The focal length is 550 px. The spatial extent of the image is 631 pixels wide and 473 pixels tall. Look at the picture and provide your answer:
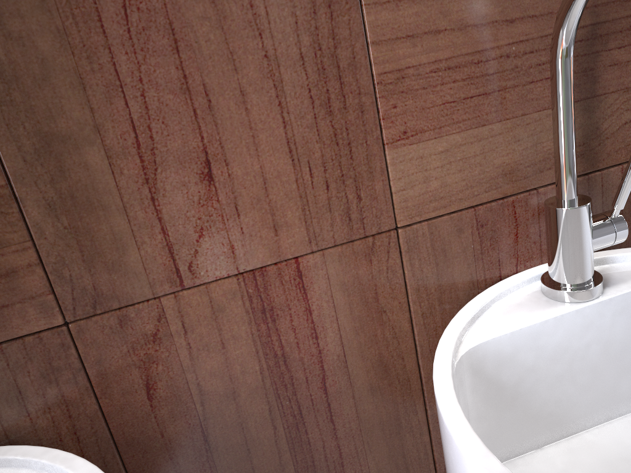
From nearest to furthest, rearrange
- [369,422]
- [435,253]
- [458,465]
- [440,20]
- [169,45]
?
[458,465]
[169,45]
[440,20]
[435,253]
[369,422]

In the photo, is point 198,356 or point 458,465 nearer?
point 458,465

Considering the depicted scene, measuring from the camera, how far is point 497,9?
499 mm

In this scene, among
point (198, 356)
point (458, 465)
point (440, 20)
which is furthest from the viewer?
point (198, 356)

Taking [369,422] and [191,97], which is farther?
[369,422]

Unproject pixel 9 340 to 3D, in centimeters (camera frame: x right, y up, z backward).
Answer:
(-27, -9, -48)

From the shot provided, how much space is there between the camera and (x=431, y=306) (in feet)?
1.87

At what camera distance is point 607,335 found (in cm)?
54

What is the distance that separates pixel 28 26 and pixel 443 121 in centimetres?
36

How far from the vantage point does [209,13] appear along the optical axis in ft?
1.44

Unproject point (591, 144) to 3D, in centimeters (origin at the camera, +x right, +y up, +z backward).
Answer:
(29, 10, -57)

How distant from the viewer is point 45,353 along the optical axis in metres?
0.48

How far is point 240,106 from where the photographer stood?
0.46 m

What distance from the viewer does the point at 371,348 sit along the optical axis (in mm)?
567

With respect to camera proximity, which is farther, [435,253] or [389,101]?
[435,253]

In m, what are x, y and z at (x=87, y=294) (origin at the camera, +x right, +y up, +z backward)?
(-0.20, -0.05, -0.48)

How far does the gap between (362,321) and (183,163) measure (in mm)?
236

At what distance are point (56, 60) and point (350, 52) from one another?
24 centimetres

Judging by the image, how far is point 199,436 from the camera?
0.55 metres

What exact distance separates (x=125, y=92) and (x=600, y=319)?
480 millimetres

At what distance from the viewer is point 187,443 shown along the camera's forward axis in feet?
1.78

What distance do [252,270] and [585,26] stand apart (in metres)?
0.40

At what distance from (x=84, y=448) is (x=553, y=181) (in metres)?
0.53
